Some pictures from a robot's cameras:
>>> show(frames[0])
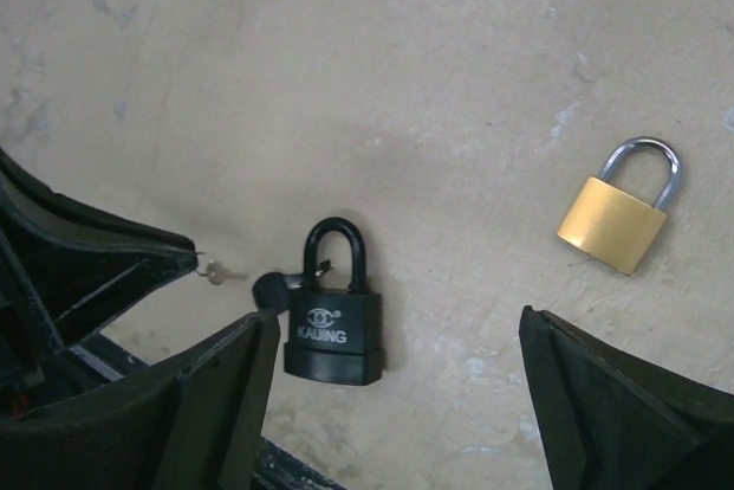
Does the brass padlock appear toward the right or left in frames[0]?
right

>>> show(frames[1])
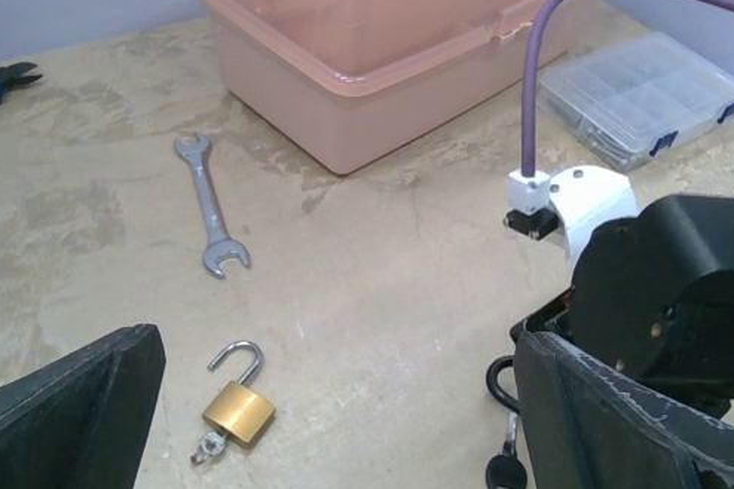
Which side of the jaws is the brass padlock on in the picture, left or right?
left

